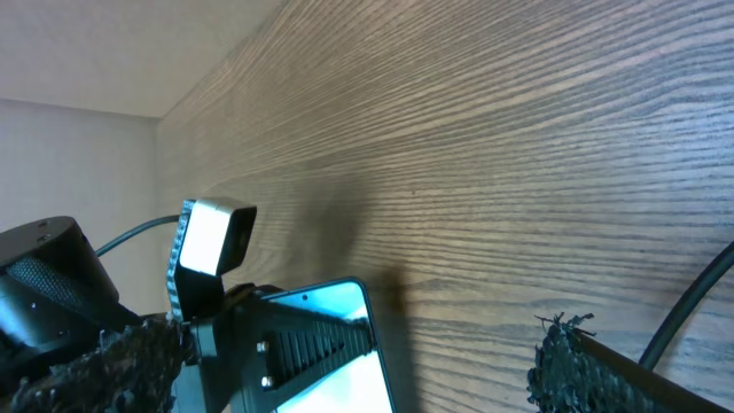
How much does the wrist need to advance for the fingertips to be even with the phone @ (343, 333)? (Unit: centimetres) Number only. 10.0
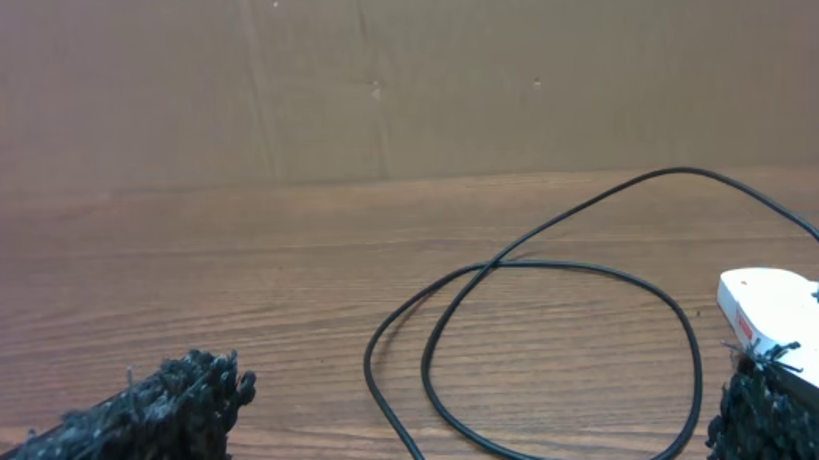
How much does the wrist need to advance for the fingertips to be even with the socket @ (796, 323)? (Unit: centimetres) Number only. 15.9
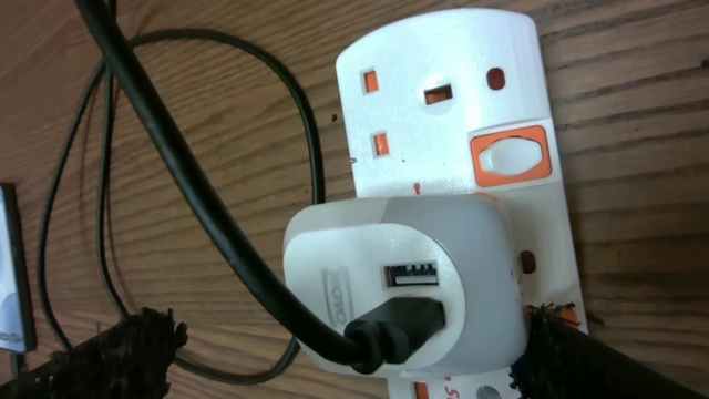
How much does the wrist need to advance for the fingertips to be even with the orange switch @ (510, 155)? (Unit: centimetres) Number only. 2.9
